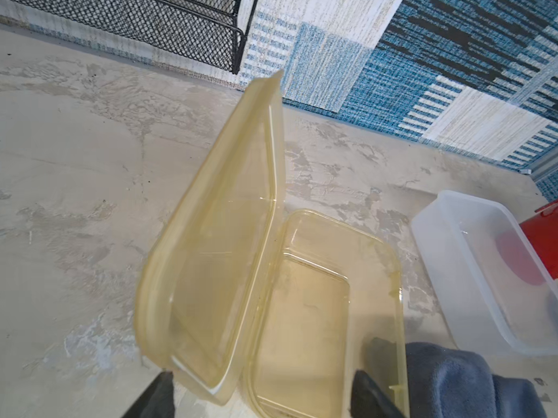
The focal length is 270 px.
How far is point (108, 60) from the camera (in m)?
0.369
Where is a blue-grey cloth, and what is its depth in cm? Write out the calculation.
Position in the image: (477, 412)
Edges: (410, 410), (543, 410)
Size in the image = 543 - 410 = 133 px
True size ≈ 10.5 cm
Distance = focal length · true size / size in the image = 270 · 10.5 / 133 = 21.3 cm
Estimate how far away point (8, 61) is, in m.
0.315
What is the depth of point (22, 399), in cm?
17.8
